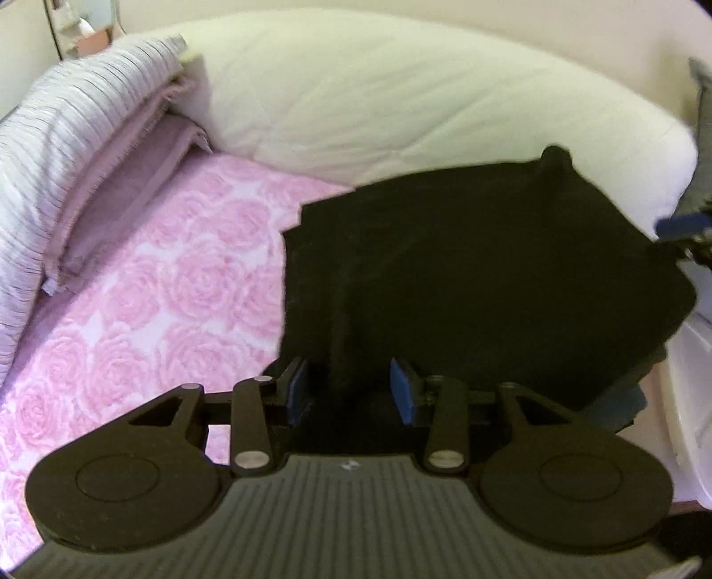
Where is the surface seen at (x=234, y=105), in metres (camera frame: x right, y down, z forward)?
(-0.209, -0.330, 0.480)

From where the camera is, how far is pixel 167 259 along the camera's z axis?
473 millimetres

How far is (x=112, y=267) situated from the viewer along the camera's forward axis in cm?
46.9

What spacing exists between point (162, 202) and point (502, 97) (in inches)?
23.13

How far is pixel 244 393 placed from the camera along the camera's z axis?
0.093 meters

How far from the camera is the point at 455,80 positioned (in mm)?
352

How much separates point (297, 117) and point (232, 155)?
18.1 centimetres

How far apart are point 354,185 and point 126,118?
1.299 feet

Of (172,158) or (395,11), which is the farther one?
(172,158)

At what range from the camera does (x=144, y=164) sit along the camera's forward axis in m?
0.460

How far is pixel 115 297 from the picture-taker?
1.437 feet

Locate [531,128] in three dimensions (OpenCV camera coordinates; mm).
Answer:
(219, -208, 331)

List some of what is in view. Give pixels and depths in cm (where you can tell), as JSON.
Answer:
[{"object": "black garment", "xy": [481, 276]}, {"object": "pink floral bed", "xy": [147, 285], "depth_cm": 44.9}]

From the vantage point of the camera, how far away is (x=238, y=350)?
383mm

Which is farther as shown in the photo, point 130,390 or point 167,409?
point 130,390

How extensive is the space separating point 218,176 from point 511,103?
19.82 inches

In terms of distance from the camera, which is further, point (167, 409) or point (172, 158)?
point (172, 158)

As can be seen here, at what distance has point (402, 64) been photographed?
0.370 meters
